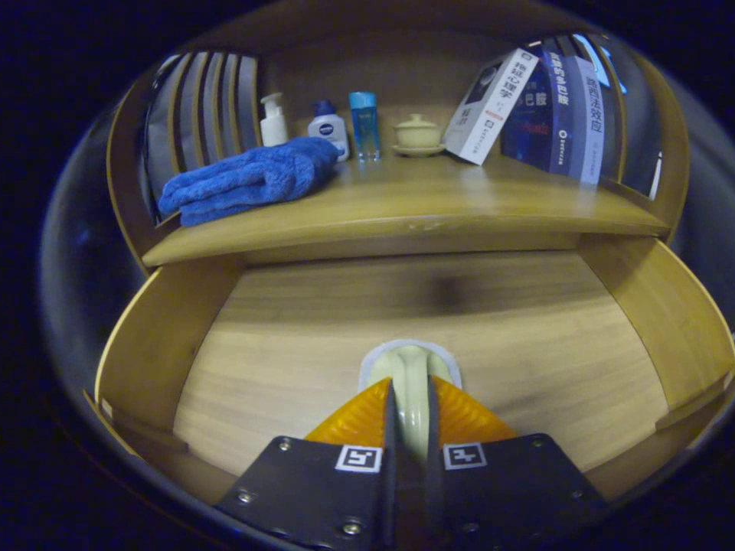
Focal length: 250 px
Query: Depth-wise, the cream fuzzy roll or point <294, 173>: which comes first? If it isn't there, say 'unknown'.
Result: unknown
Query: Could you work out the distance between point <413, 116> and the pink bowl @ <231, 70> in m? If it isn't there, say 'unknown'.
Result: unknown
Query: Point to a blue cap, then give the depth in m. If it isn't there, say 'unknown'.
Result: <324, 107>, 0.312 meters
Query: 0.1 meters: is the white pump bottle farther than that from the camera? (yes/no)
If it isn't there, say 'unknown'.
Result: Yes.
Query: Find a blue bottle. Give the pixel, then the depth in m. If it isn't there, say 'unknown'.
Result: <364, 126>, 0.315 meters
Query: Locate the countertop with one point. If it isn't there, say 'unknown'.
Result: <414, 210>
